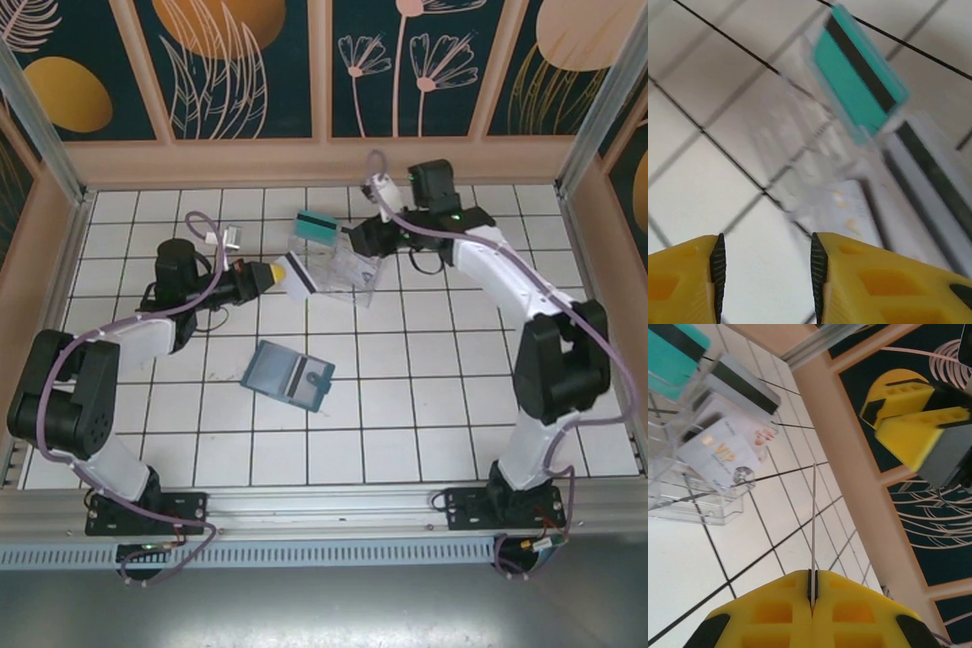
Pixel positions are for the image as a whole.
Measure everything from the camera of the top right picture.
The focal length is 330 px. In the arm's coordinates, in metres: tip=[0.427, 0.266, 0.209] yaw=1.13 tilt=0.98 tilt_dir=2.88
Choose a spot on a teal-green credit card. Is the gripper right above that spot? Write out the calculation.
Teal-green credit card: pixel (855, 77)
Going straight down, the gripper lands at: (832, 286)
Offset right in the image ≈ 0.038 m
Offset up in the image ≈ 0.117 m
Image right, in the arm's axes = (cos(yaw), sin(yaw)) = (cos(1.13), sin(1.13)) = (0.427, 0.904)
Image up, in the arm's axes = (-sin(yaw), cos(yaw)) = (-0.904, 0.427)
Move = offset right × image right + offset up × image up = 0.038 × (0.427, 0.904) + 0.117 × (-0.904, 0.427) = (-0.090, 0.084) m
Goal = tip + move = (0.427, 0.266) + (-0.090, 0.084) = (0.337, 0.350) m
Length of the move = √((-0.090)² + 0.084²) = 0.123 m
Lined up (within 0.02 m)? 0.123 ≥ 0.02, so no
